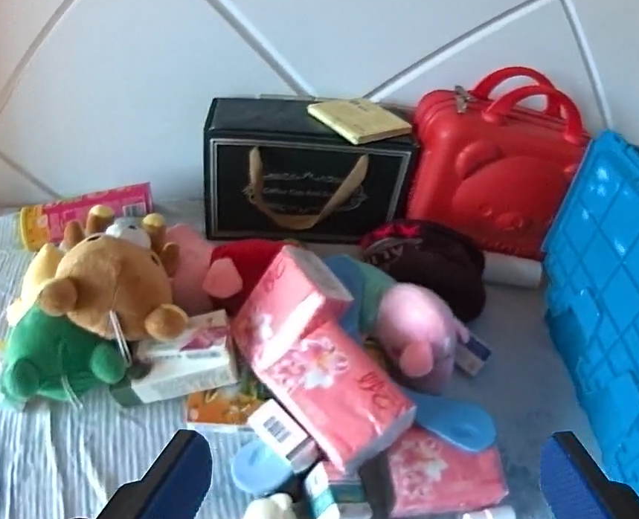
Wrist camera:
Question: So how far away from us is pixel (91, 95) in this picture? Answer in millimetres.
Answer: 610 mm.

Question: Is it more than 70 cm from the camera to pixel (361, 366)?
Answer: No.

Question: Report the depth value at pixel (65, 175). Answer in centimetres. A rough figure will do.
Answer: 69 cm.

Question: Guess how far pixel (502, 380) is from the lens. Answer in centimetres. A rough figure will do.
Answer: 54 cm.

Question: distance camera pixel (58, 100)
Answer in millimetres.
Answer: 602 mm.

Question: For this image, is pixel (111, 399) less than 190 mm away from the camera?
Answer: No.

